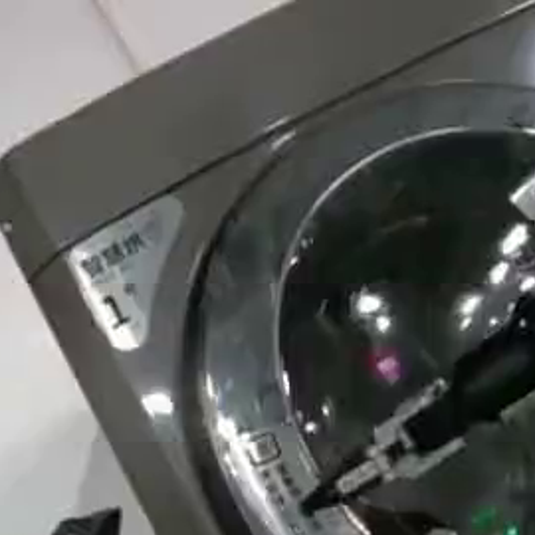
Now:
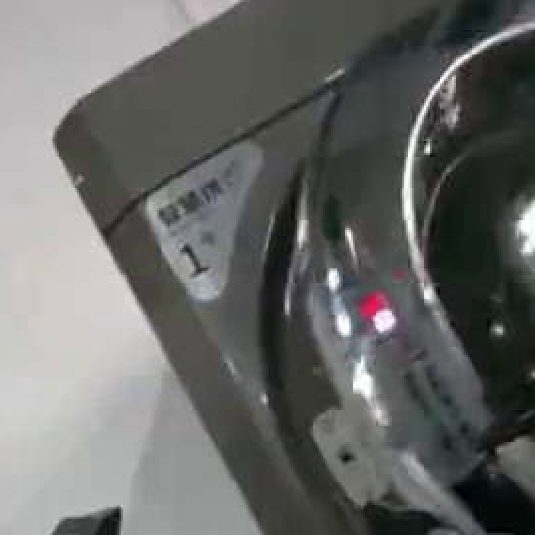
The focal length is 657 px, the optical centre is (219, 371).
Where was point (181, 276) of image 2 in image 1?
[102, 325]
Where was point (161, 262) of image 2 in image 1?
[83, 311]
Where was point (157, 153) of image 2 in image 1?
[83, 205]
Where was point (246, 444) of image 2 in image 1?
[162, 489]
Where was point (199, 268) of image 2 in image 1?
[120, 319]
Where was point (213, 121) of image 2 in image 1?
[137, 176]
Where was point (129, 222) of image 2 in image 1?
[54, 271]
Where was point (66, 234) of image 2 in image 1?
[6, 270]
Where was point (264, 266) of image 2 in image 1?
[183, 316]
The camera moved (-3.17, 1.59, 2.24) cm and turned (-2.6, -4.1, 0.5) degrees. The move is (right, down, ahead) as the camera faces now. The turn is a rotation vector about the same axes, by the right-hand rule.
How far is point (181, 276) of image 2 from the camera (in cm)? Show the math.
Match in image 1: (102, 325)
Lens distortion: small
Corrected for the turn = (102, 325) rotated by (2.6, 4.1, -0.5) degrees = (149, 296)
Disparity in x = 149 - 181 = -32 px
Pixels from centre = 149 - 219 = -70 px
Depth = (focal length · move right - pixels from centre · move ahead) / disparity = (657 · (-3.17) - (-70) · 2.24) / (-32) = (-2082.69 - (-156.8)) / (-32) = -1925.89 / (-32) = 60.2 cm
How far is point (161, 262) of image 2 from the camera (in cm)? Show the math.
Match in image 1: (83, 311)
Lens distortion: small
Corrected for the turn = (83, 311) rotated by (2.6, 4.1, -0.5) degrees = (130, 283)
Disparity in x = 130 - 161 = -31 px
Pixels from centre = 130 - 219 = -89 px
Depth = (focal length · move right - pixels from centre · move ahead) / disparity = (657 · (-3.17) - (-89) · 2.24) / (-31) = (-2082.69 - (-199.36)) / (-31) = -1883.33 / (-31) = 60.8 cm
